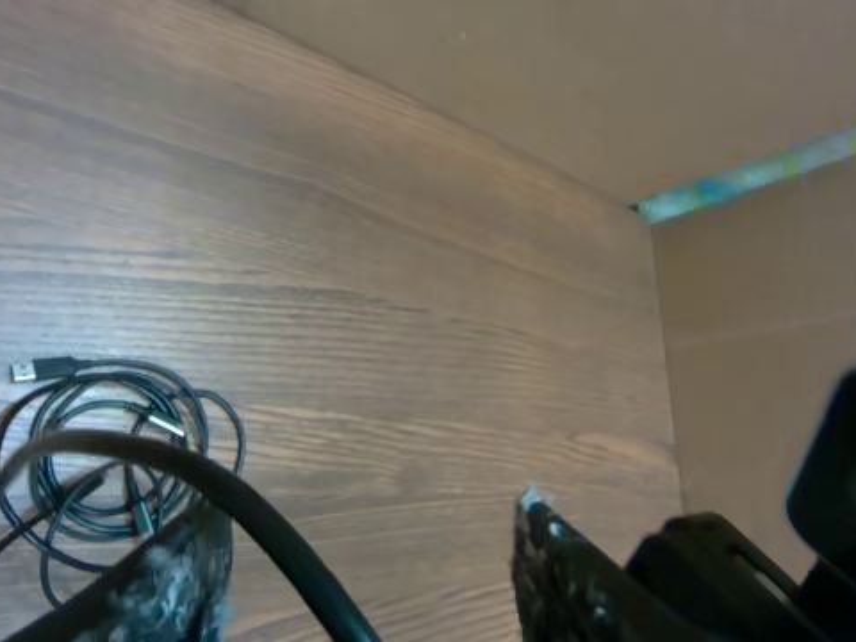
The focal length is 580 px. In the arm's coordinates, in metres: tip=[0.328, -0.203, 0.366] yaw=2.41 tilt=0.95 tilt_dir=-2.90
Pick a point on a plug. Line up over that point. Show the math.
Plug: pixel (32, 373)
Going straight down, the gripper lands at: (27, 493)
Gap right in the picture: about -0.009 m
Gap up in the picture: about 0.078 m
Picture right, in the arm's axes = (cos(yaw), sin(yaw)) = (cos(2.41), sin(2.41)) = (-0.744, 0.668)
Picture up, in the arm's axes = (-sin(yaw), cos(yaw)) = (-0.668, -0.744)
Move = gap right * picture right + gap up * picture up = -0.009 * (-0.744, 0.668) + 0.078 * (-0.668, -0.744) = (-0.045, -0.064) m
Goal = tip + move = (0.328, -0.203) + (-0.045, -0.064) = (0.283, -0.267) m
Length of the move = sqrt((-0.045)^2 + (-0.064)^2) = 0.078 m
Lined up already (within 0.02 m)? 0.078 >= 0.02, so no
